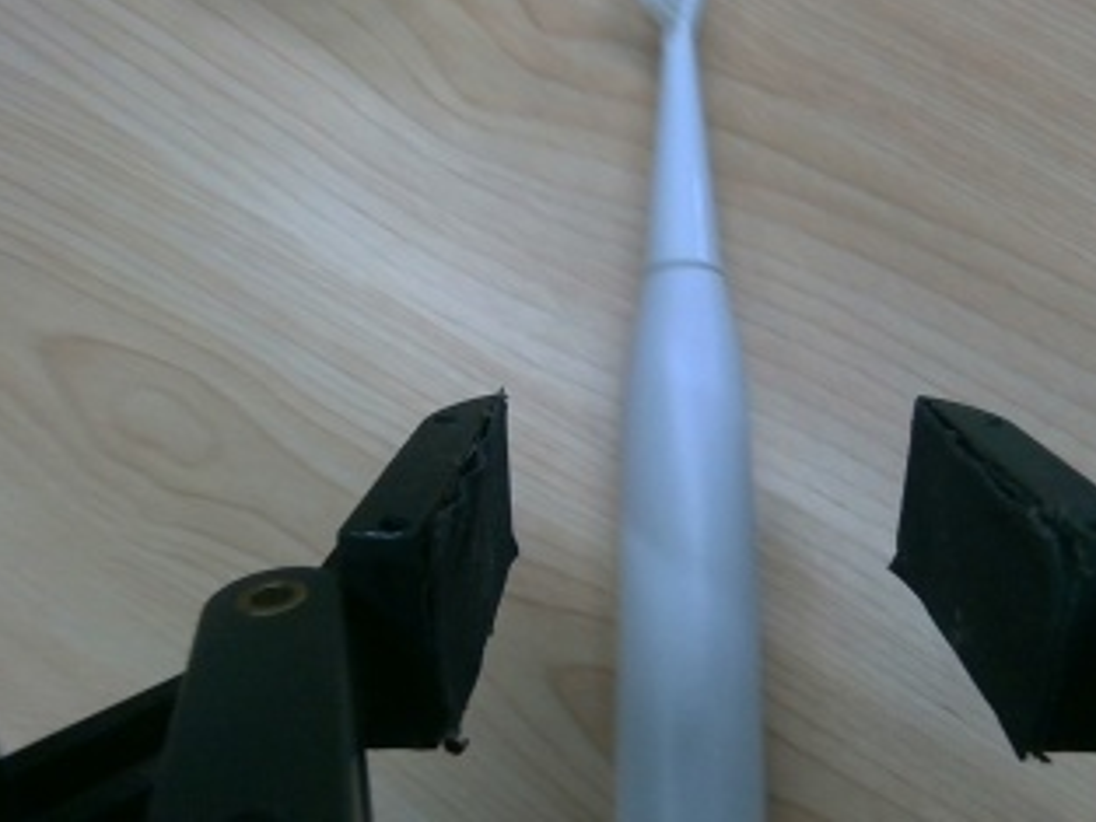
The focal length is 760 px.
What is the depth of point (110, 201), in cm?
16.5
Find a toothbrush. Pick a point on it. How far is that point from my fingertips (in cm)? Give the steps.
Where the fingertips would meet: pixel (703, 446), depth ≈ 11.2 cm
Toothbrush: pixel (684, 491), depth ≈ 13.5 cm
Forward = object depth - fingertip depth = 13.5 - 11.2 = 2.3 cm
Right of the fingertips ≈ -0.1 cm
Down from the fingertips ≈ 0.9 cm
Total distance = √(forward² + right² + down²) = √(2.3² + (-0.1)² + 0.9²) = 2.5 cm
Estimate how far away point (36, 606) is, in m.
0.146
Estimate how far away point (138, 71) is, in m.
0.172
